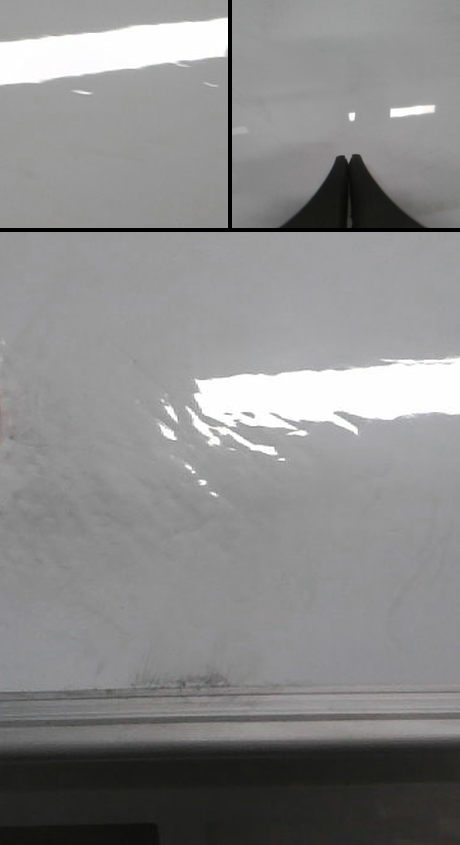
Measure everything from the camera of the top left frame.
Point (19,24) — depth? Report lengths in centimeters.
About 24.8cm from the camera.
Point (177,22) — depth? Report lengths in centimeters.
About 26.2cm from the camera.
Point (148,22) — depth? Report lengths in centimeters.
About 26.0cm from the camera.
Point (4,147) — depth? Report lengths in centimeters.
About 22.7cm from the camera.
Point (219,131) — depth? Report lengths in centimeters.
About 24.4cm from the camera.
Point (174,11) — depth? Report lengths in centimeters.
About 26.4cm from the camera.
